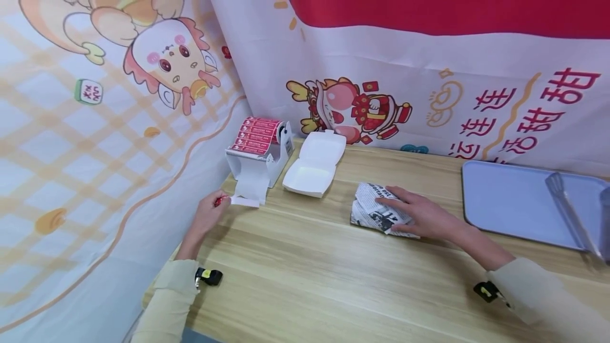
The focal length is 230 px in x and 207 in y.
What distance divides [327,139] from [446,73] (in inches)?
13.50

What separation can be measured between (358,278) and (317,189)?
9.33 inches

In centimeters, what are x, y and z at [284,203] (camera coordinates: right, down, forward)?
(-6.9, 9.7, 62.1)

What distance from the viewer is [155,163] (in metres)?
0.509

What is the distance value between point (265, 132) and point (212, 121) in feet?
0.483

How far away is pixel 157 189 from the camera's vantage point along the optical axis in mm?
529

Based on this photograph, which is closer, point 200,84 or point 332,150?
point 200,84

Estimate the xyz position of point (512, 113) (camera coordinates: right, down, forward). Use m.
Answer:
(0.463, -0.147, 0.522)

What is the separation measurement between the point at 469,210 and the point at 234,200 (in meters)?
0.562

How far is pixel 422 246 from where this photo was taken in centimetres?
50.6

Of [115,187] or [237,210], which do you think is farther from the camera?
[237,210]

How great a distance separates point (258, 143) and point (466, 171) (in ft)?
1.828

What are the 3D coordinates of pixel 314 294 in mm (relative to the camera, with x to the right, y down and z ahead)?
(9, 276, 463)

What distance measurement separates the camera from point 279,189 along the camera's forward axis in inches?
25.60

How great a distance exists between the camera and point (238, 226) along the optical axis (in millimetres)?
587

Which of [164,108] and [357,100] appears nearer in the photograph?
[164,108]

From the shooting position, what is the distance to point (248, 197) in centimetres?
62.6

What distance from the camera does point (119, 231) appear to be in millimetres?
477

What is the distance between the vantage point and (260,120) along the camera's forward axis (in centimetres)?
64.7

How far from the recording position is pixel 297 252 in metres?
0.530

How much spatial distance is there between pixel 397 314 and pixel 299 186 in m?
0.357

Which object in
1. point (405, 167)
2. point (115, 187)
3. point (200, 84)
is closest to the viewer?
point (115, 187)

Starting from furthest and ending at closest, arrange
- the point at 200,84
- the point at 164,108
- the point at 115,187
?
1. the point at 200,84
2. the point at 164,108
3. the point at 115,187
